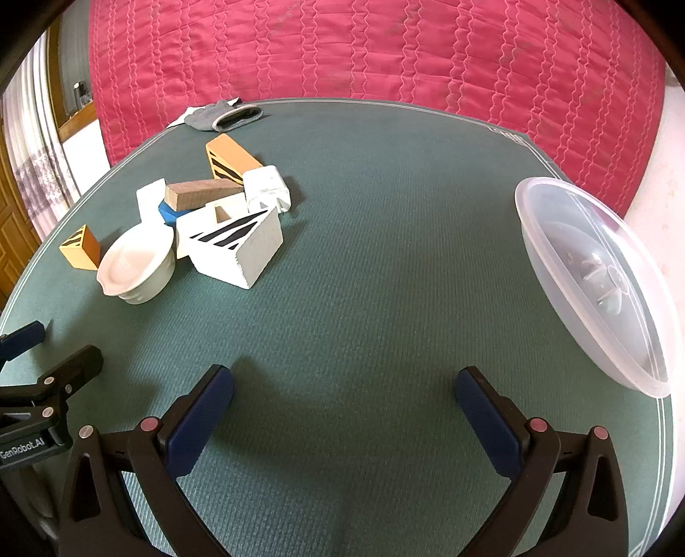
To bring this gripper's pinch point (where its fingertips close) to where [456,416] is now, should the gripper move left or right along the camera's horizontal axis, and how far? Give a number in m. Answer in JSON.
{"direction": "right", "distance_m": 0.049}

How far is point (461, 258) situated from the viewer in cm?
15.9

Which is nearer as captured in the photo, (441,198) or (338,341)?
(338,341)

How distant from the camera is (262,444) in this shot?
0.306 feet

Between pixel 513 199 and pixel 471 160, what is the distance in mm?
83

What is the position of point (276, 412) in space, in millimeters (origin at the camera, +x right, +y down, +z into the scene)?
(-28, 52, 102)

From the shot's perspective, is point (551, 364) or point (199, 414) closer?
point (199, 414)

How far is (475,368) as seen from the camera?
99mm

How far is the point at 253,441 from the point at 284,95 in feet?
1.944

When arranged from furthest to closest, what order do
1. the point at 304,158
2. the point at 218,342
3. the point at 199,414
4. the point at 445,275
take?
1. the point at 304,158
2. the point at 445,275
3. the point at 218,342
4. the point at 199,414

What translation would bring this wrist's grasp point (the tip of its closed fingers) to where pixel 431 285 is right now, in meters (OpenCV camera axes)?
(0.049, -0.039, 0.016)

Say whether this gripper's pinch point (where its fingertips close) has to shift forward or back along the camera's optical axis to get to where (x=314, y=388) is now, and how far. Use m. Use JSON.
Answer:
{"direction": "back", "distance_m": 0.020}

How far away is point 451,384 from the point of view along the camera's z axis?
0.361 feet

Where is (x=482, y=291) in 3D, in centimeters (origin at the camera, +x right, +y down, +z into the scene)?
(8.3, 0.1, 14.3)

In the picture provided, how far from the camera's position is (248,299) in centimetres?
13.7

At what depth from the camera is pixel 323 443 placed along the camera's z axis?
0.095 metres

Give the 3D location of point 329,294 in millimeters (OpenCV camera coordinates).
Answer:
(-7, 3, 140)

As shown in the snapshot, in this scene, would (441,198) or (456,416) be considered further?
(441,198)

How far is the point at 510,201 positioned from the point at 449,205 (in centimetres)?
8.0

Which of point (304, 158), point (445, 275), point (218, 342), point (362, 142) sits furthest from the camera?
point (362, 142)

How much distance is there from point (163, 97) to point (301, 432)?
768 mm

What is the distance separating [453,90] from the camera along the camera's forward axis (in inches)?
15.11

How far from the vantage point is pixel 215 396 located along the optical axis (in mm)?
89

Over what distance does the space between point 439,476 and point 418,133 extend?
37.1 centimetres

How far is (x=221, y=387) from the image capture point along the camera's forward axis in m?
0.095

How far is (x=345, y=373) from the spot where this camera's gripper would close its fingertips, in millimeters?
15

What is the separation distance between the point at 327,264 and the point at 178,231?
3.85 inches
